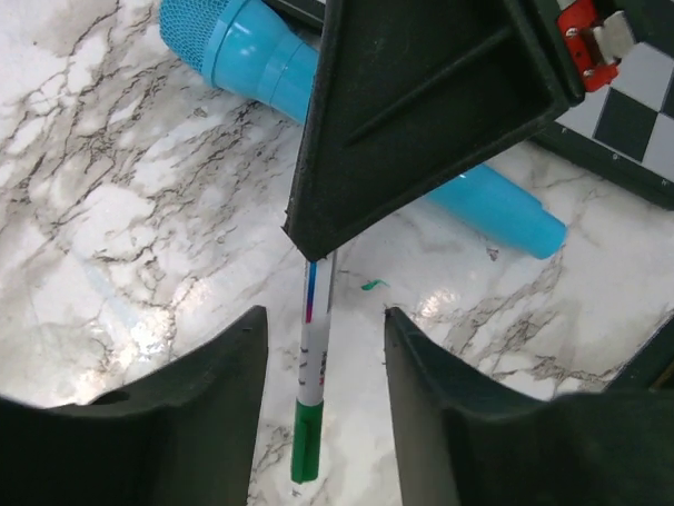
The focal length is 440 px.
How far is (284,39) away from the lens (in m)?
0.208

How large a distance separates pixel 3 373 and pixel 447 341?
0.752 ft

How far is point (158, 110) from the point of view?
0.773ft

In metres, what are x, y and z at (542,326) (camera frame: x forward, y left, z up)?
(0.257, -0.123, -0.044)

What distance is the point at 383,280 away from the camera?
0.803ft

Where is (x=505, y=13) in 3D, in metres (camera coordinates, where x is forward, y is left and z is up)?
(0.096, -0.037, 0.053)

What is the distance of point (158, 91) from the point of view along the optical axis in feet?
0.776

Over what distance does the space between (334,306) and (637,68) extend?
0.758 feet

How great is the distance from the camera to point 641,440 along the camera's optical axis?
31 mm

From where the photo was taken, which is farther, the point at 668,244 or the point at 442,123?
the point at 668,244

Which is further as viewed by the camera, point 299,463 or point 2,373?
point 2,373

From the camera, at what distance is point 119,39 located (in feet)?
0.775

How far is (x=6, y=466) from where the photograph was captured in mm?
39

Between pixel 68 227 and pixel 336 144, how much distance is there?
0.175 m

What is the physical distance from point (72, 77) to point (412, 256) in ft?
0.673

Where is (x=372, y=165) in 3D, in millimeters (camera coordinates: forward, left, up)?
(117, -9, 23)

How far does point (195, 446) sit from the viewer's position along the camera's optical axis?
76 mm

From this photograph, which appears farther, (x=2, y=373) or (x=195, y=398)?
(x=2, y=373)

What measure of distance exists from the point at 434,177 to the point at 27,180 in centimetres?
21.2

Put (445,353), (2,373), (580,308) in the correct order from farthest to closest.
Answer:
1. (580,308)
2. (2,373)
3. (445,353)

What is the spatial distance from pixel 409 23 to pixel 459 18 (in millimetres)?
11

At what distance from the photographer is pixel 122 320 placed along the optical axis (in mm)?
223

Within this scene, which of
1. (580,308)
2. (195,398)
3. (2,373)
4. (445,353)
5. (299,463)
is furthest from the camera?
(580,308)
